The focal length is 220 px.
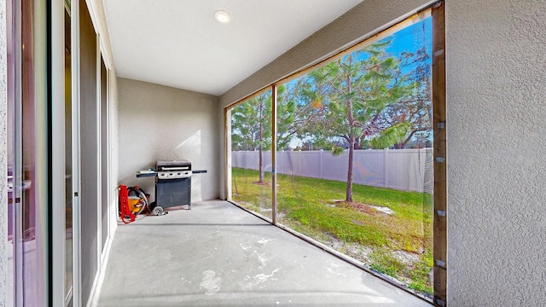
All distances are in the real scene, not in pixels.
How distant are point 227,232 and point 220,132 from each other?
2.90m

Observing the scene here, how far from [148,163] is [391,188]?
455 centimetres

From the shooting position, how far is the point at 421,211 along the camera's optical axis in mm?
1794

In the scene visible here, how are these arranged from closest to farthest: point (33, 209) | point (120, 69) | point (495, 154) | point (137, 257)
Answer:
1. point (33, 209)
2. point (495, 154)
3. point (137, 257)
4. point (120, 69)

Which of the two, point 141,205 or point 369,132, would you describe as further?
point 141,205

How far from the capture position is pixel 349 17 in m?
2.23

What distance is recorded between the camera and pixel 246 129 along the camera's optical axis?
4590 millimetres

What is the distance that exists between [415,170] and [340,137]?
2.82ft

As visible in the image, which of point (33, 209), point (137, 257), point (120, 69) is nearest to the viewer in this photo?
point (33, 209)

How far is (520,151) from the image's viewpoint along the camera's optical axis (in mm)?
1285

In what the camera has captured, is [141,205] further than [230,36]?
Yes

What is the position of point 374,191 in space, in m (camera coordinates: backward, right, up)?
(-2.21, 1.04, -0.39)

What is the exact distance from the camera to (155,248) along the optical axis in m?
2.67

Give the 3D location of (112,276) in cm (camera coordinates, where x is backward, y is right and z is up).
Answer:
(-206, -154, -118)

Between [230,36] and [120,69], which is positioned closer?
[230,36]

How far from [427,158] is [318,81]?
61.9 inches

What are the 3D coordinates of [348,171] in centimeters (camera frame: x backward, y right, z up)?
(-245, 86, -21)

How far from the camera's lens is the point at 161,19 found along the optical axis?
2.45 meters

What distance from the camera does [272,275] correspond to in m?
2.12

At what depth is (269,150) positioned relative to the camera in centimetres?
382

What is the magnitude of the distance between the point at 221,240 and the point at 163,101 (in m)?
3.40

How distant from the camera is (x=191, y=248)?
8.75 feet

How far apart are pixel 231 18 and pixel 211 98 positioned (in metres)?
3.19
